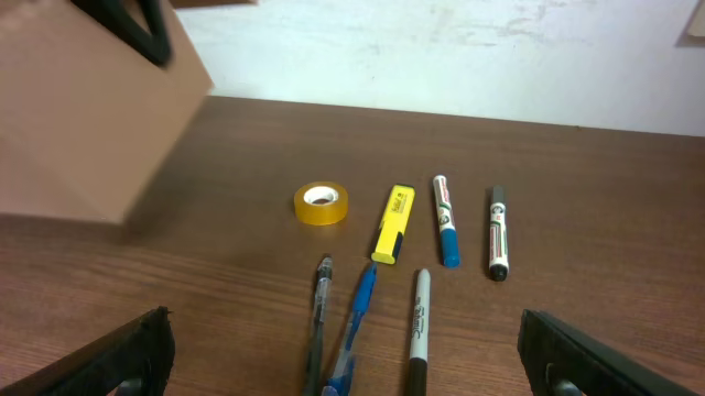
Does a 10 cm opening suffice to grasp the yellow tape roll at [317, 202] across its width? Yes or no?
yes

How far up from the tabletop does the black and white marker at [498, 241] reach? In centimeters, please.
1.6 cm

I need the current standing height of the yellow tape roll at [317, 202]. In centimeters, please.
2.3 cm

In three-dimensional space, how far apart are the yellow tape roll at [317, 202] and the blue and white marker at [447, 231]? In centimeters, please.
13.7 cm

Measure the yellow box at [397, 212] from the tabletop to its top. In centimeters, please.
1.5 cm

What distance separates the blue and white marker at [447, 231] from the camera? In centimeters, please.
34.1 cm

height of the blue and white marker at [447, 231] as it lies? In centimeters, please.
1.7 cm

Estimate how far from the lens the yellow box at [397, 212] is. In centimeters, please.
36.4 cm

